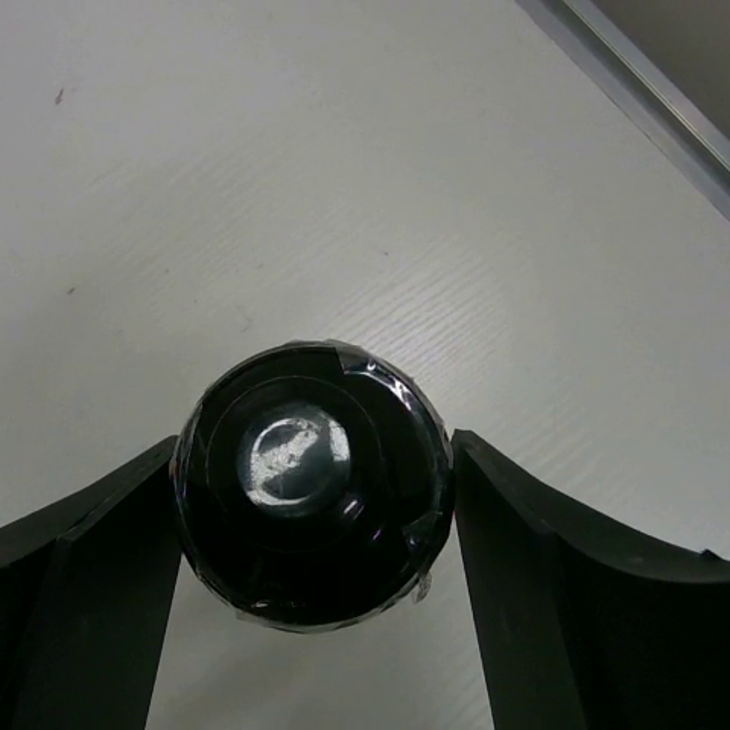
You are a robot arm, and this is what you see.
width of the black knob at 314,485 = 5.3 cm.
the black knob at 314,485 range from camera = 10.8 cm.
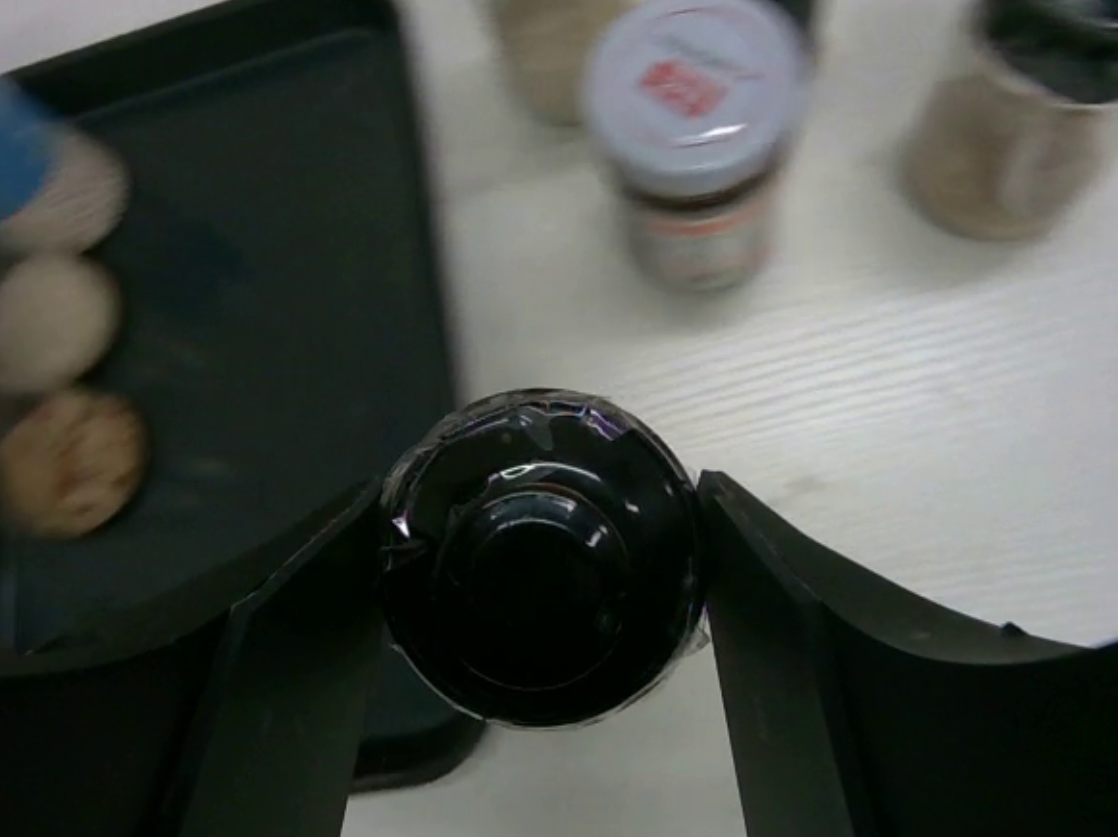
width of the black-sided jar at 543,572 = 5.1 cm.
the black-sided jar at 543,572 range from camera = 11.4 cm.
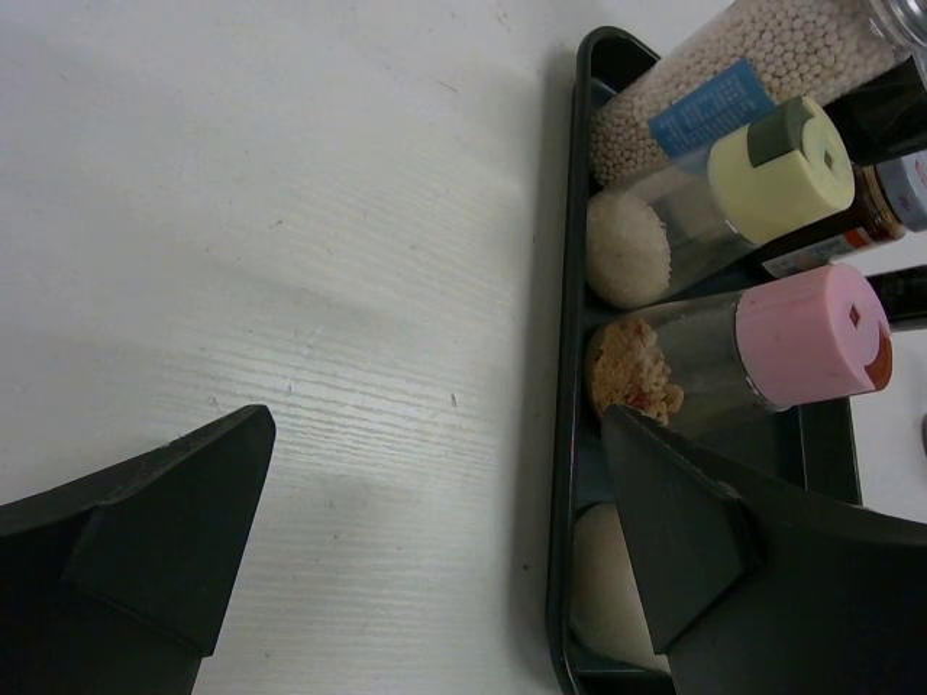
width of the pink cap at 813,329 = 5.6 cm.
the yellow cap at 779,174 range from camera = 20.4 cm.
